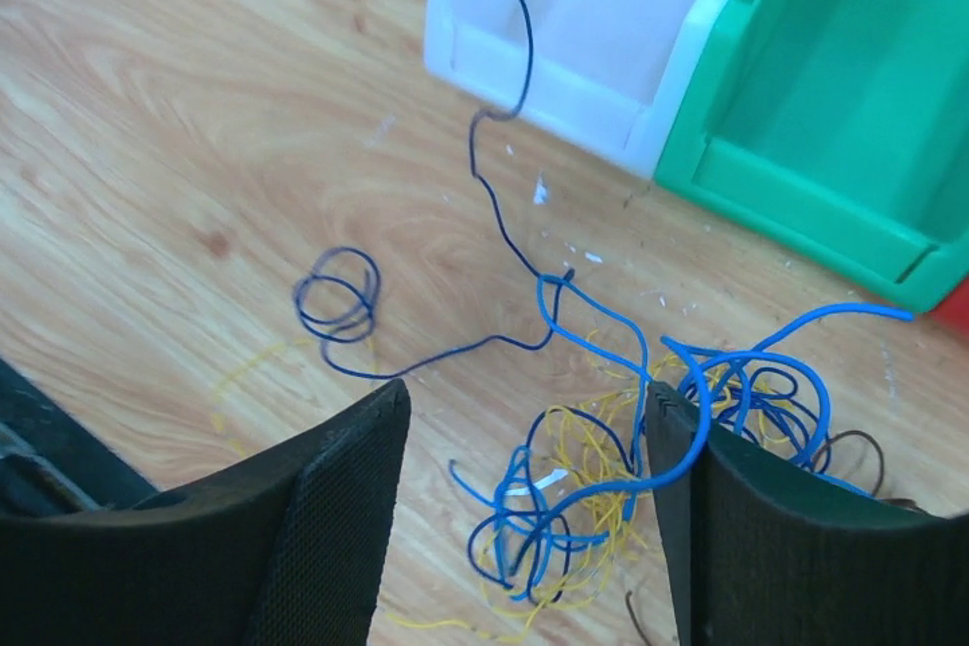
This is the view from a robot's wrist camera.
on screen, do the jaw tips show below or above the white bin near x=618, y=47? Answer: Below
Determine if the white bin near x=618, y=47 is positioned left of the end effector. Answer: No
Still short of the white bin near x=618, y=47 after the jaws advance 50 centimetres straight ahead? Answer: No
